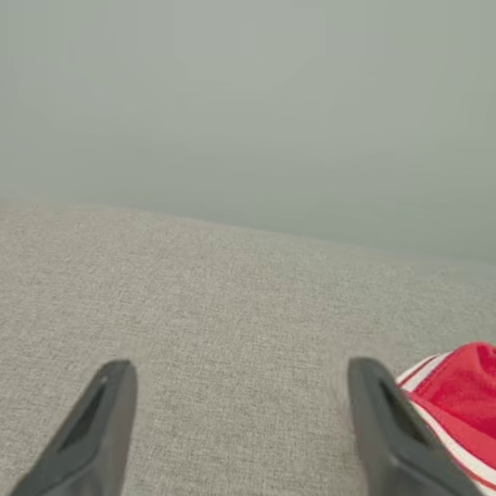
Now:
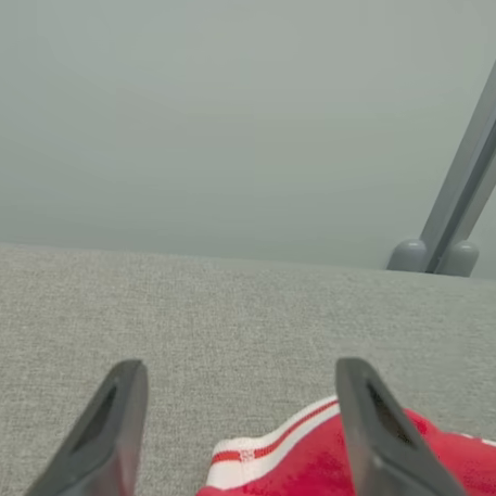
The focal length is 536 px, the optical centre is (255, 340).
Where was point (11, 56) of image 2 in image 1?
[225, 110]
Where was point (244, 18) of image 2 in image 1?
[395, 89]
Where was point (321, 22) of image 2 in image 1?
[454, 93]
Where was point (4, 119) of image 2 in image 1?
[211, 154]
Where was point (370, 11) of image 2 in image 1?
[494, 85]
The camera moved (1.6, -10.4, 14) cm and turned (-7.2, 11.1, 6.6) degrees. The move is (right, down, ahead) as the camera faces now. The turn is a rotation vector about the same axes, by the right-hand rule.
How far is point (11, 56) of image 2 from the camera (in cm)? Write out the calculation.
In image 1: (225, 110)
Lens distortion: too large to triangulate
Estimated depth ≈ 46.2 cm
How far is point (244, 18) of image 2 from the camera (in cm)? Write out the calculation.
In image 1: (395, 89)
Lens distortion: too large to triangulate
Estimated depth ≈ 46.1 cm
